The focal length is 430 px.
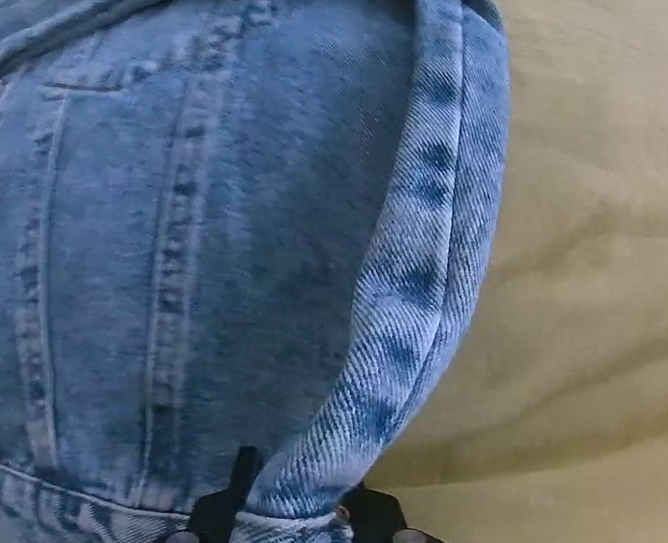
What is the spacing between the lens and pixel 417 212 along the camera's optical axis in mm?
87

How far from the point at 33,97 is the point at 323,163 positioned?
0.475 feet

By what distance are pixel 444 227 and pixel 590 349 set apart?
0.173 feet

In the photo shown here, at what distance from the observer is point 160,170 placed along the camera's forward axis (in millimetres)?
129

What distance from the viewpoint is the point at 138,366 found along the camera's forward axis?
0.12 m

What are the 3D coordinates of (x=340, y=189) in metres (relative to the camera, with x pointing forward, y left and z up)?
(0.120, -0.002, 0.023)

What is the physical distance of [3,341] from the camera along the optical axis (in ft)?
0.41

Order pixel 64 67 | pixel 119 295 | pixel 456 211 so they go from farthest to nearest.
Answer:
pixel 64 67, pixel 119 295, pixel 456 211

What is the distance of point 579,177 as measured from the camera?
11.2 cm

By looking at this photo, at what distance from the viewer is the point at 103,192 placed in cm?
13.1

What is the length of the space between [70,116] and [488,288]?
16.2cm

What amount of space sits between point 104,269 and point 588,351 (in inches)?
5.65

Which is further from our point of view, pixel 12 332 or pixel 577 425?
pixel 12 332

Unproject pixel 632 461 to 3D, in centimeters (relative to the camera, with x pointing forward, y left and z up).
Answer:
(8.4, -7.9, -4.4)

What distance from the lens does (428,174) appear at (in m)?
0.09

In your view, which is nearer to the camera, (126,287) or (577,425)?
(577,425)

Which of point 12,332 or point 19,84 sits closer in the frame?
point 12,332

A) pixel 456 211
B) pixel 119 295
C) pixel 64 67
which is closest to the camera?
pixel 456 211

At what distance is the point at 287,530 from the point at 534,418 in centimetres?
6.6

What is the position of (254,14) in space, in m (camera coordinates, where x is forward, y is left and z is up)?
(0.142, 0.027, 0.100)

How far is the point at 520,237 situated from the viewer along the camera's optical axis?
11.0 centimetres

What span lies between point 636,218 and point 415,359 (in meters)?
0.09

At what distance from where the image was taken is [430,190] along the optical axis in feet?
0.29
